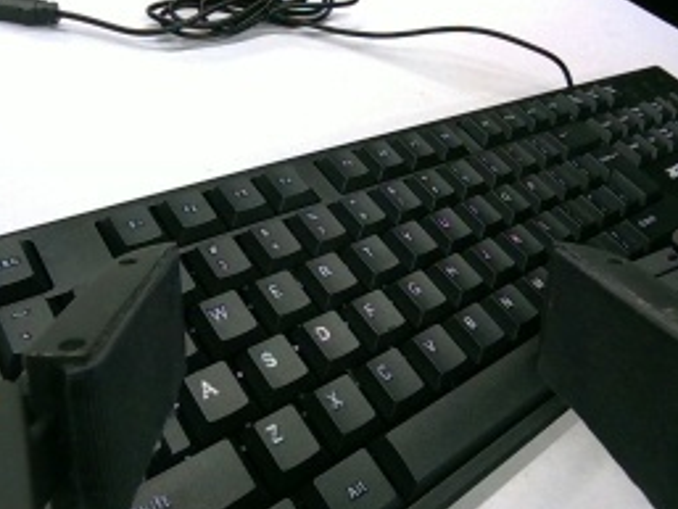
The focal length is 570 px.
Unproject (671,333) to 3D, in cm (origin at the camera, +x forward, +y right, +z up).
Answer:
(7.1, 4.1, -1.0)

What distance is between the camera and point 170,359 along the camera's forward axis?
0.311 feet

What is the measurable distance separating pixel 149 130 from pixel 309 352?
13.2 cm

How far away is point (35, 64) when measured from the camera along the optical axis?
251 millimetres

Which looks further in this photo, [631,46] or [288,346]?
[631,46]

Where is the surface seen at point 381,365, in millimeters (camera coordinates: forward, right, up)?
(167, 12, -32)

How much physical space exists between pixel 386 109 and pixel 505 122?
0.202 feet

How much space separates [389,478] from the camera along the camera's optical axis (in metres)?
0.152

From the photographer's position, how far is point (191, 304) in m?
0.165

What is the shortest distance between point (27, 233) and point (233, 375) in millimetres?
75

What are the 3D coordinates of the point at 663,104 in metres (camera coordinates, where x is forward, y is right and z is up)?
(0.343, 0.193, 0.089)

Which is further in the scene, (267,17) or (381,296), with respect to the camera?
(267,17)

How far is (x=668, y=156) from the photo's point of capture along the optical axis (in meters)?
0.308

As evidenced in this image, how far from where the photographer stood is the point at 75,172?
21.3cm

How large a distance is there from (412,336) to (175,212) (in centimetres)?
8.6

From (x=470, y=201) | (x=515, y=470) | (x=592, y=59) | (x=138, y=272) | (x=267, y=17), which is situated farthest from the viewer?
(x=592, y=59)

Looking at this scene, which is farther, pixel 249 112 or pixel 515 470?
pixel 249 112

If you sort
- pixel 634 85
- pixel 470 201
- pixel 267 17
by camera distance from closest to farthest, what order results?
1. pixel 470 201
2. pixel 267 17
3. pixel 634 85

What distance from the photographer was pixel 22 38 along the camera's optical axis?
0.262 m

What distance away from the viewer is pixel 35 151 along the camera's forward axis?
215 mm

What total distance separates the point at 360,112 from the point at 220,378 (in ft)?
0.597

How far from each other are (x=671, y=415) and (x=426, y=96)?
27.2cm

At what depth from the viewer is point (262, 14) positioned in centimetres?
31.7
